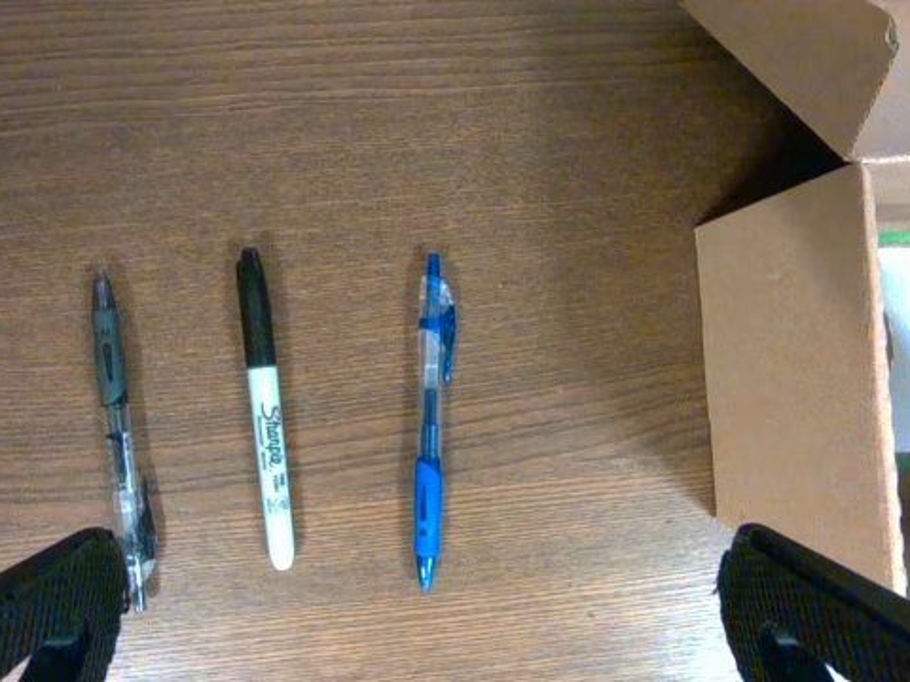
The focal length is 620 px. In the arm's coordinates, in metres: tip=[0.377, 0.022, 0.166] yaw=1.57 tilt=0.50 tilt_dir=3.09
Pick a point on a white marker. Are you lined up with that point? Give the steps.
White marker: pixel (253, 287)
Going straight down, the gripper lands at: (420, 436)
Error right in the image ≈ -0.071 m
Error up in the image ≈ 0.063 m
Image right, in the arm's axes = (cos(yaw), sin(yaw)) = (cos(1.57), sin(1.57)) = (0.001, 1.000)
Image up, in the arm's axes = (-sin(yaw), cos(yaw)) = (-1.000, 0.001)
Move = error right × image right + error up × image up = -0.071 × (0.001, 1.000) + 0.063 × (-1.000, 0.001) = (-0.063, -0.071) m
Target = tip + move = (0.377, 0.022) + (-0.063, -0.071) = (0.314, -0.049) m
Length of the move = √((-0.063)² + (-0.071)²) = 0.095 m
Lined up (within 0.02 m)? 0.095 ≥ 0.02, so no
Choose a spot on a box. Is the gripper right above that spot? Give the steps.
Box: pixel (907, 74)
Going straight down, the gripper lands at: (420, 436)
Error right in the image ≈ 0.142 m
Error up in the image ≈ 0.118 m
Image right, in the arm's axes = (cos(yaw), sin(yaw)) = (cos(1.57), sin(1.57)) = (0.001, 1.000)
Image up, in the arm's axes = (-sin(yaw), cos(yaw)) = (-1.000, 0.001)
Move = error right × image right + error up × image up = 0.142 × (0.001, 1.000) + 0.118 × (-1.000, 0.001) = (-0.118, 0.142) m
Target = tip + move = (0.377, 0.022) + (-0.118, 0.142) = (0.259, 0.164) m
Length of the move = √((-0.118)² + 0.142²) = 0.185 m
Lined up (within 0.02 m)? 0.185 ≥ 0.02, so no
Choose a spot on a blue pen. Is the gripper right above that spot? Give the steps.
Blue pen: pixel (438, 315)
Going straight down, the gripper lands at: (420, 436)
Error right in the image ≈ 0.007 m
Error up in the image ≈ 0.052 m
Image right, in the arm's axes = (cos(yaw), sin(yaw)) = (cos(1.57), sin(1.57)) = (0.001, 1.000)
Image up, in the arm's axes = (-sin(yaw), cos(yaw)) = (-1.000, 0.001)
Move = error right × image right + error up × image up = 0.007 × (0.001, 1.000) + 0.052 × (-1.000, 0.001) = (-0.052, 0.007) m
Target = tip + move = (0.377, 0.022) + (-0.052, 0.007) = (0.325, 0.029) m
Length of the move = √((-0.052)² + 0.007²) = 0.052 m
Lined up (within 0.02 m)? 0.052 ≥ 0.02, so no
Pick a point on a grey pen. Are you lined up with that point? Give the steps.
Grey pen: pixel (131, 501)
Going straight down, the gripper lands at: (420, 436)
Error right in the image ≈ -0.122 m
Error up in the image ≈ -0.028 m
Image right, in the arm's axes = (cos(yaw), sin(yaw)) = (cos(1.57), sin(1.57)) = (0.001, 1.000)
Image up, in the arm's axes = (-sin(yaw), cos(yaw)) = (-1.000, 0.001)
Move = error right × image right + error up × image up = -0.122 × (0.001, 1.000) + (-0.028) × (-1.000, 0.001) = (0.028, -0.122) m
Target = tip + move = (0.377, 0.022) + (0.028, -0.122) = (0.405, -0.100) m
Length of the move = √(0.028² + (-0.122)²) = 0.125 m
Lined up (within 0.02 m)? 0.125 ≥ 0.02, so no
